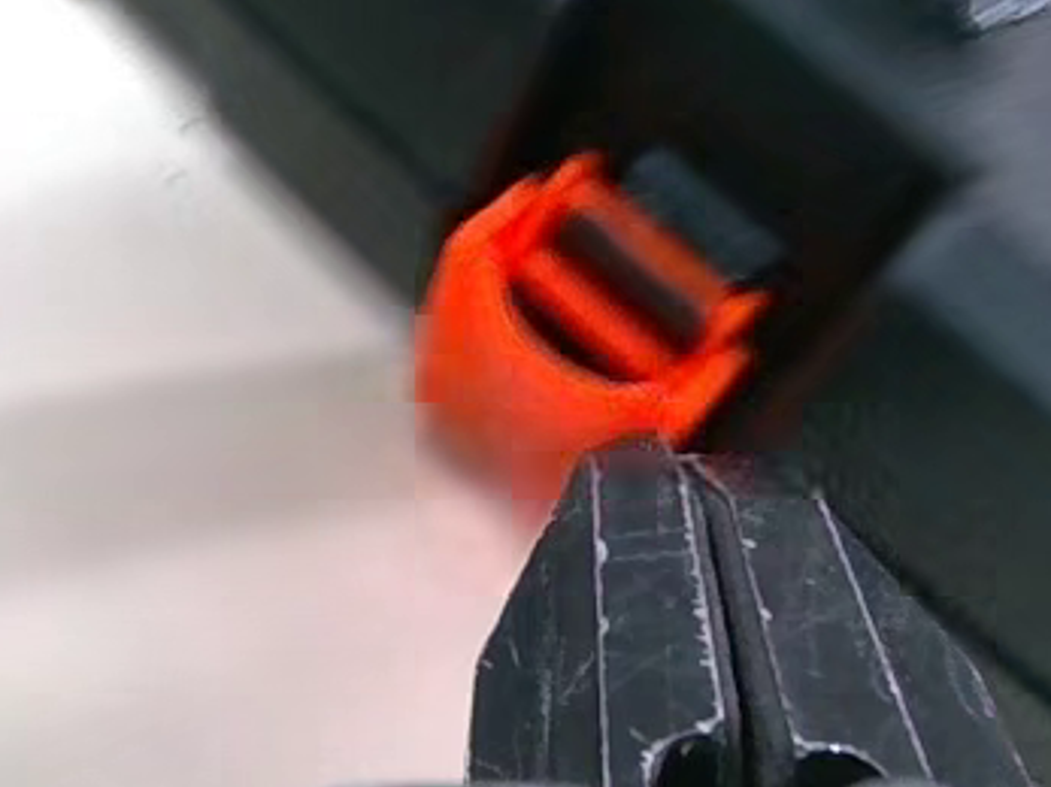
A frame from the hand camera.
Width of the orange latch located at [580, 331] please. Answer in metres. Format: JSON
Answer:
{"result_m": 0.031}
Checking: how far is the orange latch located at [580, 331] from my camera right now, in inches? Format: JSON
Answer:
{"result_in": 4.9}
